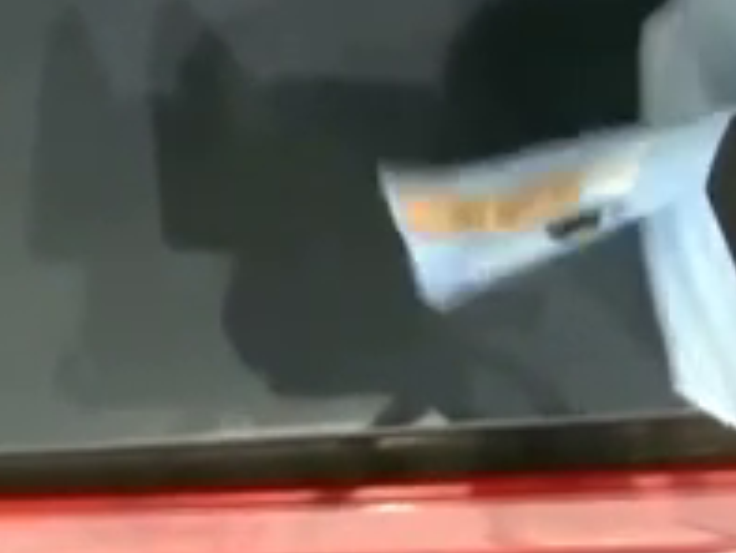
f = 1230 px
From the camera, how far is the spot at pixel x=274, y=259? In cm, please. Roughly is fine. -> about 23 cm
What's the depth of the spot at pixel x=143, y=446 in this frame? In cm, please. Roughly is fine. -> about 23 cm
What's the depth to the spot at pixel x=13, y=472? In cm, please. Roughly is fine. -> about 24 cm
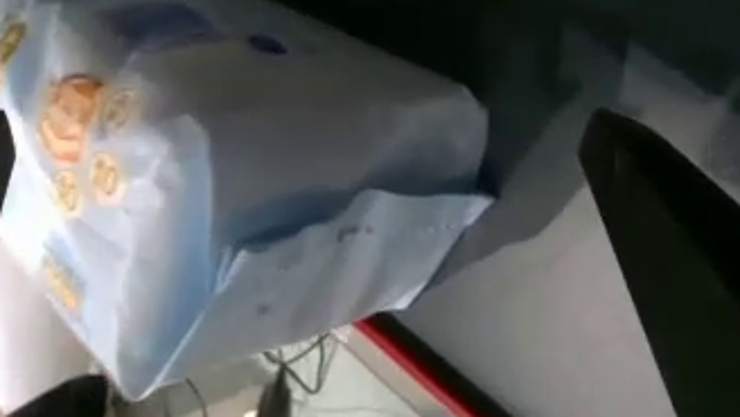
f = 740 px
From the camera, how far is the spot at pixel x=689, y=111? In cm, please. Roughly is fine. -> about 18 cm
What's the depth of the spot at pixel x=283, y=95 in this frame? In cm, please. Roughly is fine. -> about 16 cm
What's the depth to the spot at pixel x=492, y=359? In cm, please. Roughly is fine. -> about 23 cm
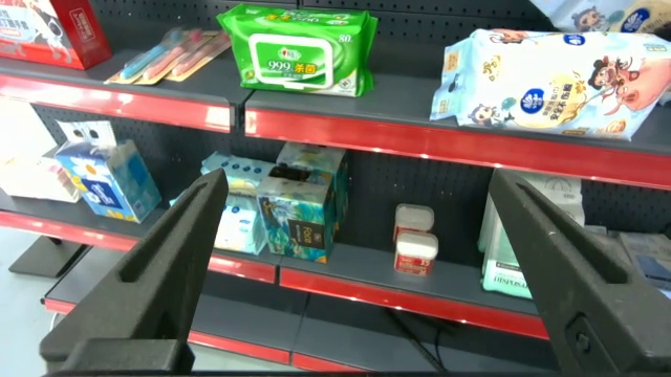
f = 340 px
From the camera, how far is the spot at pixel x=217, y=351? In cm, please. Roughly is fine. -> about 106 cm
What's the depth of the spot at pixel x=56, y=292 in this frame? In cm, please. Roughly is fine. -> about 105 cm
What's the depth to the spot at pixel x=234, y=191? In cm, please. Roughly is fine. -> about 79 cm
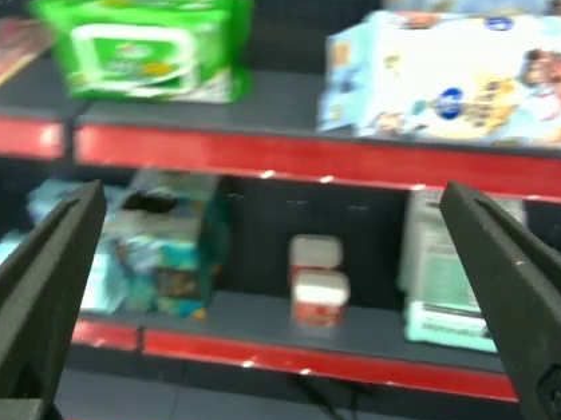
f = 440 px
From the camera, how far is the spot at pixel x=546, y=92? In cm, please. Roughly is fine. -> about 40 cm
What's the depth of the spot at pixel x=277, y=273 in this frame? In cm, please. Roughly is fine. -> about 79 cm
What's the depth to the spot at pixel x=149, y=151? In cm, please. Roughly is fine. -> about 44 cm
